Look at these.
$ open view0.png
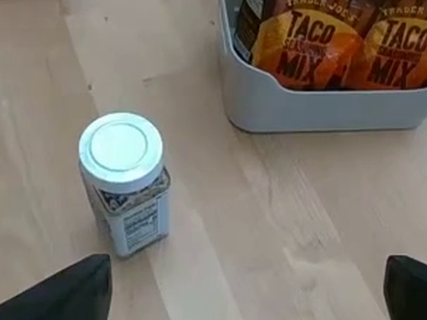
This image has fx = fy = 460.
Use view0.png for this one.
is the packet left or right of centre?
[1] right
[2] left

1

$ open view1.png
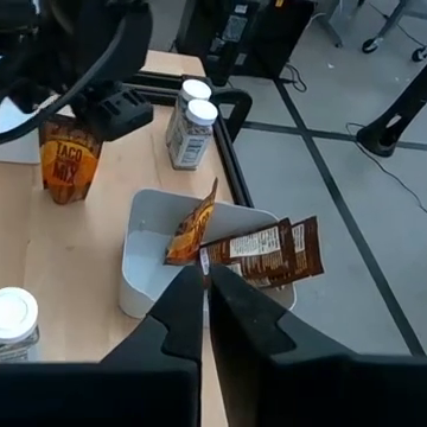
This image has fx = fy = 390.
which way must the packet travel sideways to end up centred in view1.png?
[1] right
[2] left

1

